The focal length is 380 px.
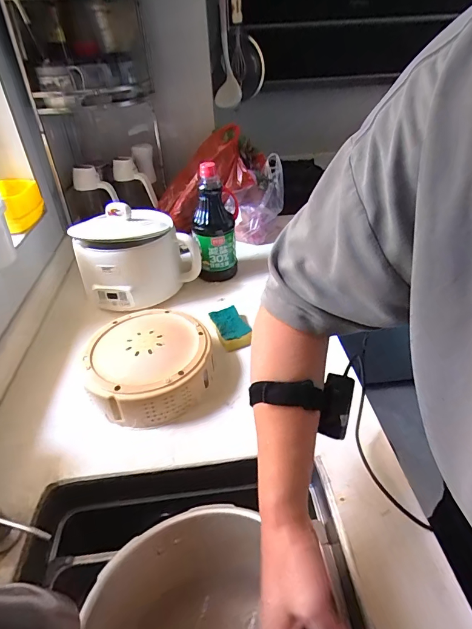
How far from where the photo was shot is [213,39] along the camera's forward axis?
1.00 m

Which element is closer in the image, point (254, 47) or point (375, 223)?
point (375, 223)

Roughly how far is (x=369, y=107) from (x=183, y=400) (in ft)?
4.68

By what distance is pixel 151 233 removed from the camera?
28.92 inches

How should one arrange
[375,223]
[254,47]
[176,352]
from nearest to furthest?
[375,223] → [176,352] → [254,47]

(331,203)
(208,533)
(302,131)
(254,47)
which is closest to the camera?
(331,203)

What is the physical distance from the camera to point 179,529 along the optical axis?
1.613 feet

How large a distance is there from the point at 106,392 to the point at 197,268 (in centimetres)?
37.0

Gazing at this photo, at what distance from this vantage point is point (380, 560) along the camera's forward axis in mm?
424

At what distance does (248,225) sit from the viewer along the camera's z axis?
3.294ft

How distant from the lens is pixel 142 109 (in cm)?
98.3

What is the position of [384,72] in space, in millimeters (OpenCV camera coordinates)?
(571, -931, 1412)

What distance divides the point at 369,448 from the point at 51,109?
90.3 cm

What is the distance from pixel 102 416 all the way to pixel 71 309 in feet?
1.17

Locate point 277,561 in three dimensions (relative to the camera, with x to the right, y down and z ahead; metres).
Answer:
(0.037, 0.215, 0.339)

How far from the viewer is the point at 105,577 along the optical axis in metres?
0.44

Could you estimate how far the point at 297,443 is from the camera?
369 millimetres

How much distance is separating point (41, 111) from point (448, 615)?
1.06 metres

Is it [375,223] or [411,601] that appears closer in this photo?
[375,223]

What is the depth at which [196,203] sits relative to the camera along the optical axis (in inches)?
39.77

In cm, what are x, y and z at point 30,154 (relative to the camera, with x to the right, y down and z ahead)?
(-45.4, -35.4, 83.1)

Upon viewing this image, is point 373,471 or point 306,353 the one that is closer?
point 306,353

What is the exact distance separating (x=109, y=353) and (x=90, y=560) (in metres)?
0.27
